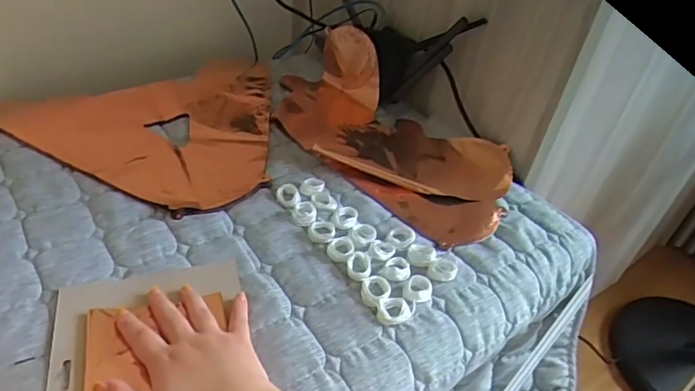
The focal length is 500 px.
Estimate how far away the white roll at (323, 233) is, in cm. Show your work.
Endpoints: (307, 232), (335, 232)
Real size ≈ 3.2 cm
Apparent size = 335 − 307 = 28 px
Distance = focal length × real size ÷ apparent size = 500 × 3.2 ÷ 28 = 57.1 cm
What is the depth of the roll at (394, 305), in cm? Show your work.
Endpoints: (376, 312), (413, 312)
Real size ≈ 3.6 cm
Apparent size = 413 − 376 = 37 px
Distance = focal length × real size ÷ apparent size = 500 × 3.6 ÷ 37 = 48.6 cm
